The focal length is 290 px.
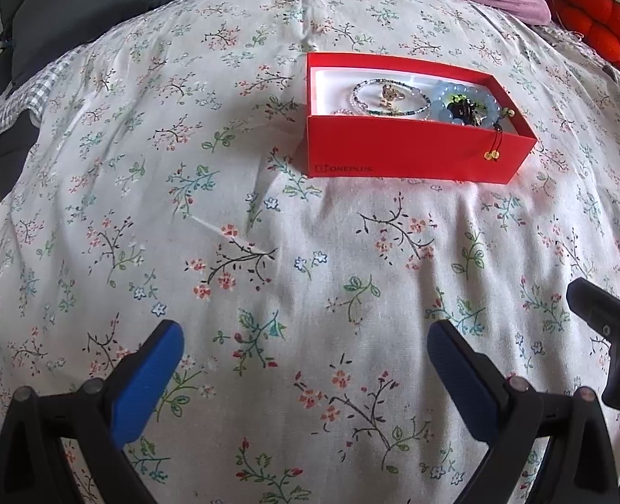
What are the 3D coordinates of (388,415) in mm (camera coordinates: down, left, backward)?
(90, -44, -139)

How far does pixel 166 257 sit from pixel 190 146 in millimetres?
103

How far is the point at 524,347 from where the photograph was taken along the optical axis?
0.496 feet

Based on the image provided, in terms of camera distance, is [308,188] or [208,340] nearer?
[208,340]

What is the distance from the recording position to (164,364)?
8.8 cm

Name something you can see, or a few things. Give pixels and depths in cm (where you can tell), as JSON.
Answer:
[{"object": "pale blue bead bracelet", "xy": [473, 106]}, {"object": "red open box", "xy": [411, 156], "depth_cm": 19.0}, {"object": "thin beaded bracelet", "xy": [387, 97]}]

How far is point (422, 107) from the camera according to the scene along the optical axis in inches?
7.69

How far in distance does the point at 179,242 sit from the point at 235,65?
0.737 feet

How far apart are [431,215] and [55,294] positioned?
31.4 centimetres

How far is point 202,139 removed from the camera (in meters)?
0.226

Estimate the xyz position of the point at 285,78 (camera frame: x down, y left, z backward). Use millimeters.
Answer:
(-178, 24, -262)

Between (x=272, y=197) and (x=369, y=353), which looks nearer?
(x=369, y=353)

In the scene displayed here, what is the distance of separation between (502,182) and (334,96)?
6.32 inches

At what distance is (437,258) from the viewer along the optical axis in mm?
182

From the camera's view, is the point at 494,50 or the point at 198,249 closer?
the point at 198,249

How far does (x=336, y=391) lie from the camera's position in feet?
0.473

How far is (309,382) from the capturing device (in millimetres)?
146

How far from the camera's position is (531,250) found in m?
0.177
